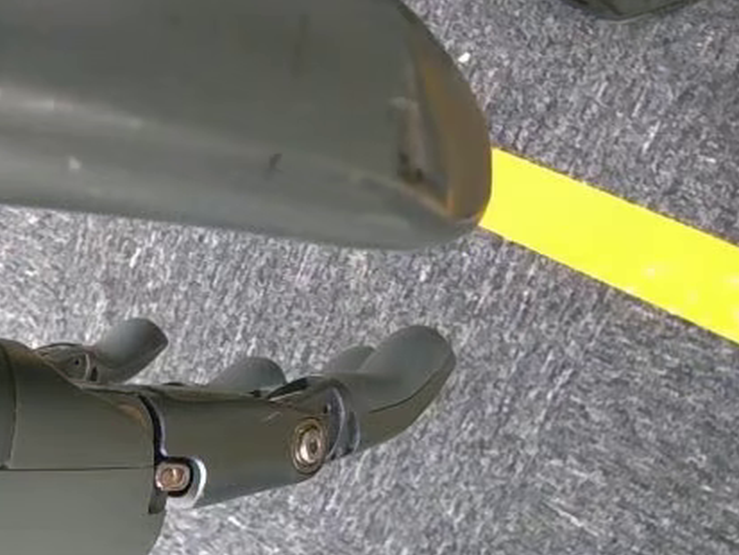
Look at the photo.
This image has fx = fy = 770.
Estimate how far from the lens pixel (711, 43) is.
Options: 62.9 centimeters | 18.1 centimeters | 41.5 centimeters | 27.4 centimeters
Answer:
62.9 centimeters
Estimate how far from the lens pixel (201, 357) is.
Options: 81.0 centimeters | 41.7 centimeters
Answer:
81.0 centimeters
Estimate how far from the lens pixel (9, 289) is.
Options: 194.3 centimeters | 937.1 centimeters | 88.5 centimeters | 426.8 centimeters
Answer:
88.5 centimeters
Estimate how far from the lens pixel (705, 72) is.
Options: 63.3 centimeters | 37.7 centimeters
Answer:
63.3 centimeters
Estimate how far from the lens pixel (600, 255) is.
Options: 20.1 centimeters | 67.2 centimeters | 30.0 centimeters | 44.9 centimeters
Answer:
67.2 centimeters
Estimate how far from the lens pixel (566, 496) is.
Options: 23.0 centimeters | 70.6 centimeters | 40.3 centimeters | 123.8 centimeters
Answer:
70.6 centimeters
